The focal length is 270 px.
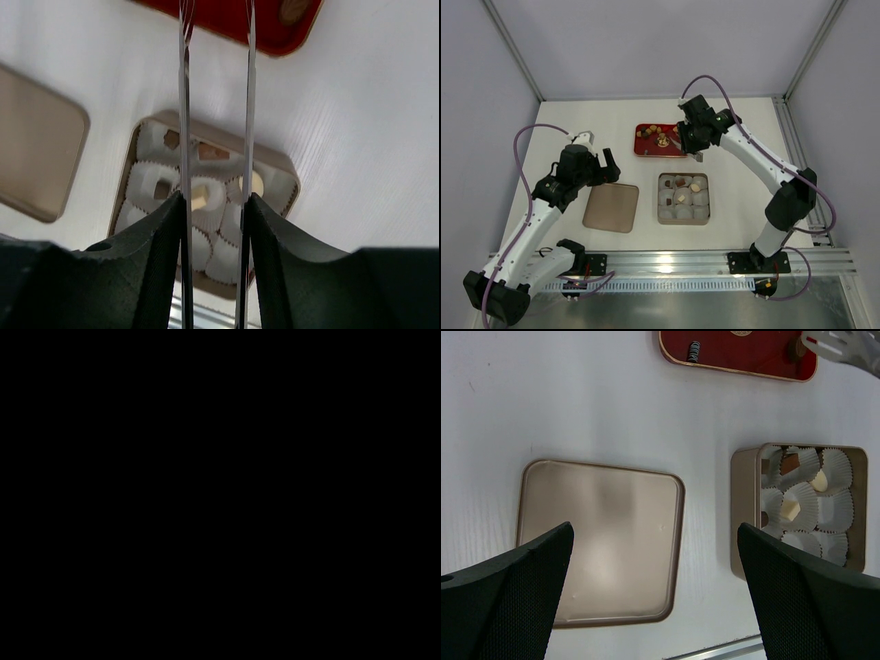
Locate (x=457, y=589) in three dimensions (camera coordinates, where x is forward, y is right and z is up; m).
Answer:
(0.064, -0.049, -0.022)

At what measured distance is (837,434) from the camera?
0.427 m

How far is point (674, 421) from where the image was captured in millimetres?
339

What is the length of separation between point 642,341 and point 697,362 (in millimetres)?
74

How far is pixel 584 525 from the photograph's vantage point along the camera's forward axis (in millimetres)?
308

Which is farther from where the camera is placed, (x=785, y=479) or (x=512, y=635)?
(x=785, y=479)

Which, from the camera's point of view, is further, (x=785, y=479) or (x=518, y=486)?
(x=785, y=479)

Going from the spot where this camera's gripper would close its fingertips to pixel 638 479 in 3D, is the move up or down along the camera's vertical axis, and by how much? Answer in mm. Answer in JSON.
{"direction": "up", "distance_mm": 39}

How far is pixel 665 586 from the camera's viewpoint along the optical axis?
34.3 cm

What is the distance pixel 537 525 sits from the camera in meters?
0.292

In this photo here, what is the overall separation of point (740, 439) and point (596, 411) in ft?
0.636

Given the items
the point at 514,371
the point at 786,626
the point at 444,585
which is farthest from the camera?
the point at 514,371

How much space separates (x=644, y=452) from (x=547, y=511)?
0.426 feet

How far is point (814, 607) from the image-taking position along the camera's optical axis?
7.8 cm

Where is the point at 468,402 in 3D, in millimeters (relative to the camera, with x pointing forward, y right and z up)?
(268, -194, 95)

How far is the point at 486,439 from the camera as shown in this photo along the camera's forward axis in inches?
10.80

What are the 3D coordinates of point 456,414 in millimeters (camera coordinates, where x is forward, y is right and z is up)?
(265, -205, 82)

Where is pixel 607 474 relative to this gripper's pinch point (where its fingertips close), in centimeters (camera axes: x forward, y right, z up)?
(16.5, -5.9, 4.5)

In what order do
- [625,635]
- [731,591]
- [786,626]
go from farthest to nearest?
1. [731,591]
2. [625,635]
3. [786,626]

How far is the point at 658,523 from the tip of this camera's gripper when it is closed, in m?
0.188

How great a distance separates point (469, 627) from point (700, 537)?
30.6 cm

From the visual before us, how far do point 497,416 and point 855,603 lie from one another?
32.3 centimetres

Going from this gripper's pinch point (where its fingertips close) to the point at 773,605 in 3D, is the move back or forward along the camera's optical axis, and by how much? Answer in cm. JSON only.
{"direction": "back", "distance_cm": 4.3}

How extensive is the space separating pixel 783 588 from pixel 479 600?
3.83 inches

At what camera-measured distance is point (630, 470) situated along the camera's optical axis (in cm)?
32.3

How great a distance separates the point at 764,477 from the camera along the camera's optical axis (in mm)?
360

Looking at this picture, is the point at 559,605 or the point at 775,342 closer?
the point at 559,605
